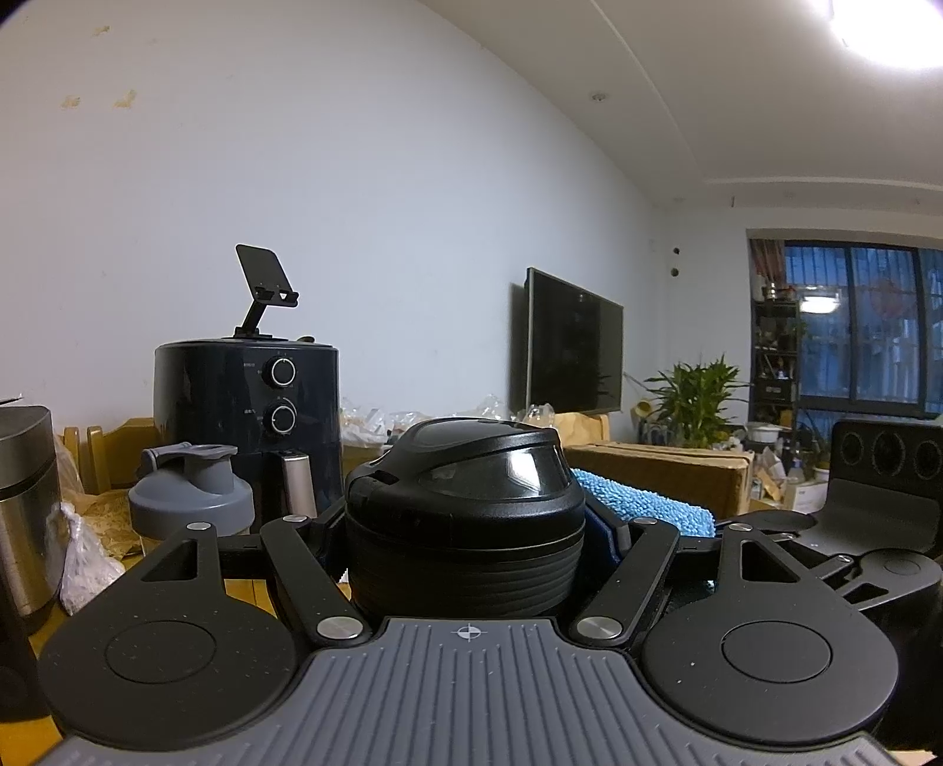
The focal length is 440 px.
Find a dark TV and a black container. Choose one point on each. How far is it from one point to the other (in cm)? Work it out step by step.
Dark TV: pixel (571, 340), depth ≈ 178.8 cm
Black container: pixel (465, 511), depth ≈ 9.0 cm
Offset across the image ≈ 50.1 cm
Depth offset = 178.8 − 9.0 = 169.8 cm
Distance = √(offset across the image² + depth offset²) = √(50.1² + 169.8²) = 177.0 cm
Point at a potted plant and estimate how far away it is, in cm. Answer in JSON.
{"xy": [695, 402], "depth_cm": 181.7}
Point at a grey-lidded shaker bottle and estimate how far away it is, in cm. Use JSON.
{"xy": [189, 500], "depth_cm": 21.9}
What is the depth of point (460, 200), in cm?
134.6
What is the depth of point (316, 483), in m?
0.540
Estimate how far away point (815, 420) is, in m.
2.520
